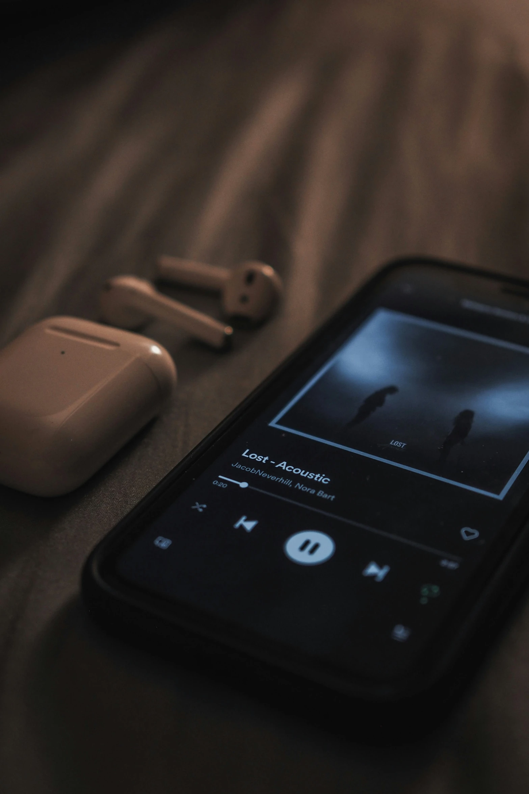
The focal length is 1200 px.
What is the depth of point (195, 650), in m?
0.231
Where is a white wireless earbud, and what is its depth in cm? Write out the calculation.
Pixel: (151, 304)
Edge pixels: (101, 291), (230, 336)
Span in the image = √((230 − 101)² + (336 − 291)²) = 137 px
Actual span ≈ 3.7 cm
Depth = focal length × actual span / span in the image = 1200 × 3.7 / 137 = 32.4 cm
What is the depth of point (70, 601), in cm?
24.8
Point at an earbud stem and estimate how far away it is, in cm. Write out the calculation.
Pixel: (184, 318)
Edge pixels: (128, 294), (230, 339)
Span in the image = √((230 − 128)² + (339 − 294)²) = 111 px
Actual span ≈ 3.0 cm
Depth = focal length × actual span / span in the image = 1200 × 3.0 / 111 = 32.4 cm
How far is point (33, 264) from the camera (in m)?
0.363
